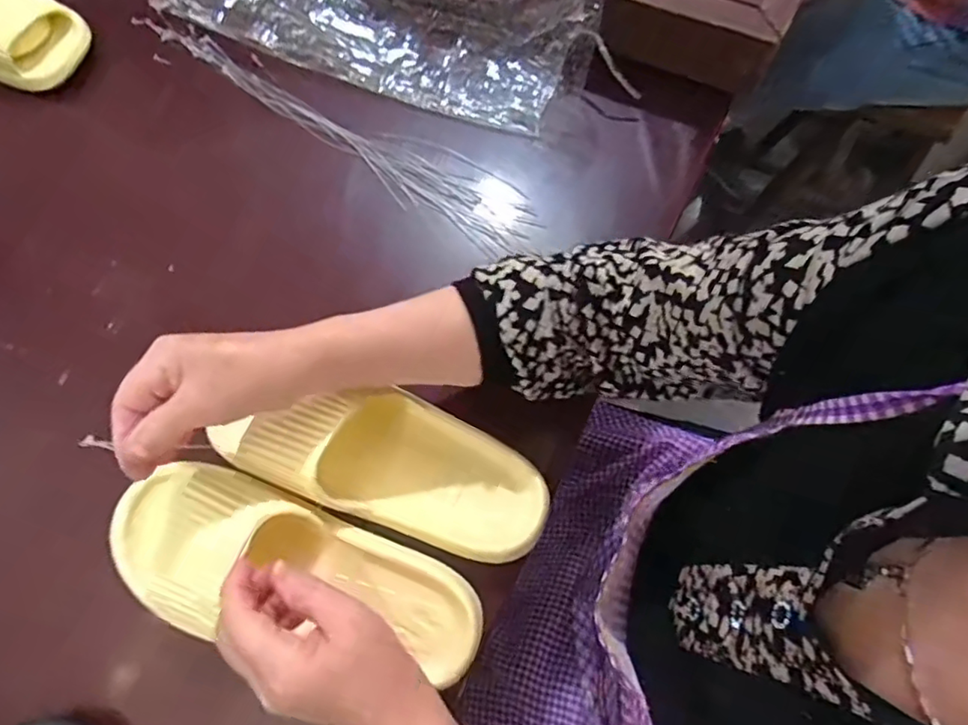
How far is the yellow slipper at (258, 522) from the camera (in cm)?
39.7
